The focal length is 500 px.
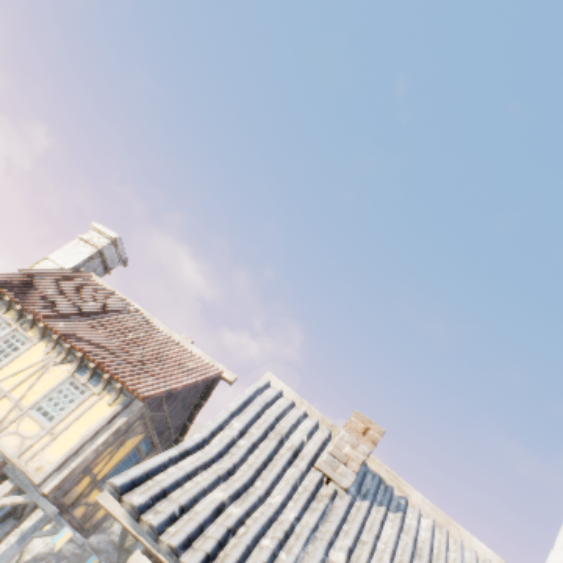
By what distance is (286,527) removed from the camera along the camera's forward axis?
517 cm

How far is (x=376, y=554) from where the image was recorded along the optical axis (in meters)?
5.71

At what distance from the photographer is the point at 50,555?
132ft

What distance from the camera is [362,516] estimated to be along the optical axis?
614 cm

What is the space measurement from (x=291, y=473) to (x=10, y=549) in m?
11.7

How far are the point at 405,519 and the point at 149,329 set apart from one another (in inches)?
480

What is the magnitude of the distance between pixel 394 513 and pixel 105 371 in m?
9.33

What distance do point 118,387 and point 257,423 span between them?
7691 mm

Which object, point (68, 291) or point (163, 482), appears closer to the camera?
point (163, 482)

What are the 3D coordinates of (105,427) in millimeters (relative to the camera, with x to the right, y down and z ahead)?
(-4485, 3850, 13034)

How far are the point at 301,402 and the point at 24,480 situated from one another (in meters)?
8.52

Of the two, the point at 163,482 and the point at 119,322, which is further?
the point at 119,322

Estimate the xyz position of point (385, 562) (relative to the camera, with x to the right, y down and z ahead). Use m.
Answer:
(1.23, 3.31, 5.60)

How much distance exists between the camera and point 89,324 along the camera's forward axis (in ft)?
52.3

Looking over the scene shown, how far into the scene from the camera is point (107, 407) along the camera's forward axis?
1333 cm

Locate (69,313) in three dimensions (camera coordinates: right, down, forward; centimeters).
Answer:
(-629, 107, 1545)

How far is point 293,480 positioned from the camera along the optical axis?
5.99 meters

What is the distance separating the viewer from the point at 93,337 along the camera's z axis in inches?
597

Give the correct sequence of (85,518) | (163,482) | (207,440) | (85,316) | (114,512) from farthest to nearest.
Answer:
(85,316)
(85,518)
(207,440)
(163,482)
(114,512)

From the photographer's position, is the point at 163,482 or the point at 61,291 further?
the point at 61,291

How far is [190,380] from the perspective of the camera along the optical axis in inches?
597

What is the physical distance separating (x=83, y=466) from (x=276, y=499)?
8.88m

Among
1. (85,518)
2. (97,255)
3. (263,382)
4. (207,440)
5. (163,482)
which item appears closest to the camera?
(163,482)
